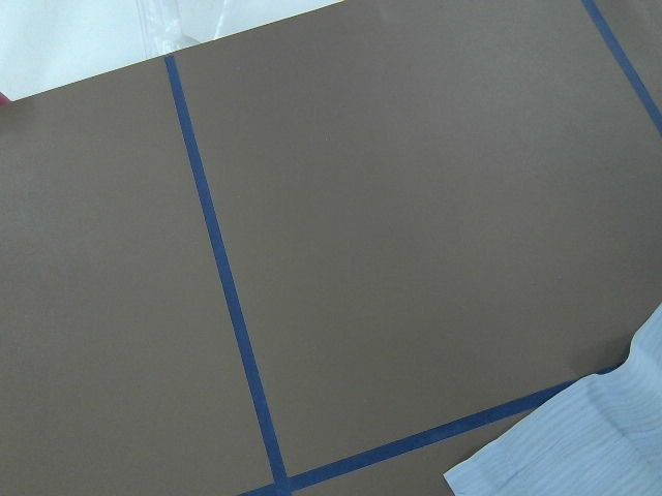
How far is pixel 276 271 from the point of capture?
15.79 inches

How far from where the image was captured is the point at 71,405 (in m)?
0.378

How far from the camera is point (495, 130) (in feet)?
1.401

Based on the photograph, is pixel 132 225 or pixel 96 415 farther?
pixel 132 225

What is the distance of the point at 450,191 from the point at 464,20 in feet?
0.586

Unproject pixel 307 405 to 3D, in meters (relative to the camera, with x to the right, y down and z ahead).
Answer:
(-0.018, 0.119, 0.370)

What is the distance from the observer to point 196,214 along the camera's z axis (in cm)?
41.9

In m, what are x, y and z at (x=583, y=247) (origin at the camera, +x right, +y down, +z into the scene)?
(0.207, -0.003, 0.394)

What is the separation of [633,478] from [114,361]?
40.2 cm

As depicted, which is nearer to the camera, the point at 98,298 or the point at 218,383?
the point at 218,383

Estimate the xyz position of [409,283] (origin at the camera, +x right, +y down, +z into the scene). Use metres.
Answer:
(0.063, 0.027, 0.393)

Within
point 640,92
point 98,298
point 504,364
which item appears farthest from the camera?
point 640,92

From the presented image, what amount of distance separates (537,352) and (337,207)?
0.649ft

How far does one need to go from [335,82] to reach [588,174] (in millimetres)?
237

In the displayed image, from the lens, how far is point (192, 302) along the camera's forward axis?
1.302ft

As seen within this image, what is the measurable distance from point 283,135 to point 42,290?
0.246m

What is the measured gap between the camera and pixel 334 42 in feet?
1.511

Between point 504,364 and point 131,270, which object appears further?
point 131,270

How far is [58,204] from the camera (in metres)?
0.428

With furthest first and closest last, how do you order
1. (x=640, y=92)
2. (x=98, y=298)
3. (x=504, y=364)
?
(x=640, y=92) > (x=98, y=298) > (x=504, y=364)

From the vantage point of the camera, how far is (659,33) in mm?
447

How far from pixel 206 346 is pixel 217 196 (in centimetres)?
13.0

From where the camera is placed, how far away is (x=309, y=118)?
0.439m
